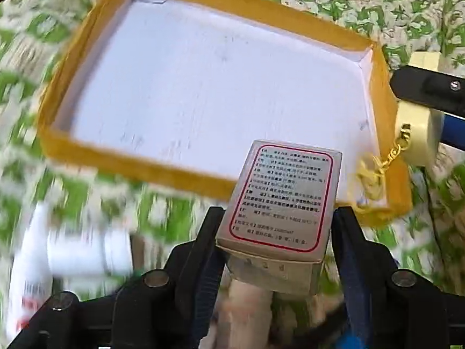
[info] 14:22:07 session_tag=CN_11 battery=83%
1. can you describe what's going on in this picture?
a black gripper is holding a small box with printed text inside a red outline. behind it is a white tray with a yellow-orange rim, resting on a green and white patterned cloth. some white bottle-like containers lie off to the left, and a pale yellow item with a chain is on the right.
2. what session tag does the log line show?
CN_11
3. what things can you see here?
there's a small printed box, a black gripper, a white tray with a yellow-orange rim, some white containers, a pale yellow item with a chain and a patterned cloth.
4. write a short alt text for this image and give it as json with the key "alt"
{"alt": "a black gripper holding a small printed box near a white tray on a patterned cloth"}
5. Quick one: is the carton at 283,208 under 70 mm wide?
yep
